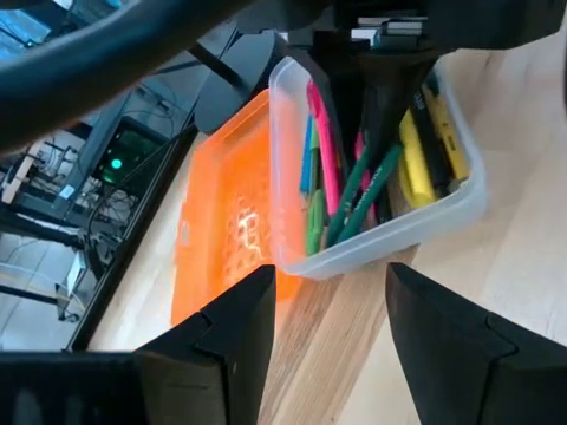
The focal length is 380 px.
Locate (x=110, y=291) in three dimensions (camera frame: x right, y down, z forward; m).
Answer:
(-0.237, 0.108, 0.531)

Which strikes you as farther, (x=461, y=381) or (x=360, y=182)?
(x=360, y=182)

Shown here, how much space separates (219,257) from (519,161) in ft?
0.863

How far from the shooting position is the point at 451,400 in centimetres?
6.9

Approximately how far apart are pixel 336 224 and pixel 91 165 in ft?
9.590

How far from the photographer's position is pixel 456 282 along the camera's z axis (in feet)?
0.658

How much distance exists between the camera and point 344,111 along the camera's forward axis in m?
0.242

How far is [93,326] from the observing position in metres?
0.524

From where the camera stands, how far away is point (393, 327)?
0.096m

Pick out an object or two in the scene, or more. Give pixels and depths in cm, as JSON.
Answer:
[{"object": "box", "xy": [390, 236], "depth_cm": 20.3}]

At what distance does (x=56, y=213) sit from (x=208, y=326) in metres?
3.154

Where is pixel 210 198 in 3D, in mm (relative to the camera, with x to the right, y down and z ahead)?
(-79, -15, 422)

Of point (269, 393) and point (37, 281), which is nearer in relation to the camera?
point (269, 393)

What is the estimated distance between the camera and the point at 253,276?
9.5 cm

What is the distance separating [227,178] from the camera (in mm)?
424

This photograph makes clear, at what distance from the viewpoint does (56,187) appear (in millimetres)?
2818

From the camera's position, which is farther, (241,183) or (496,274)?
(241,183)

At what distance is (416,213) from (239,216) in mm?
209
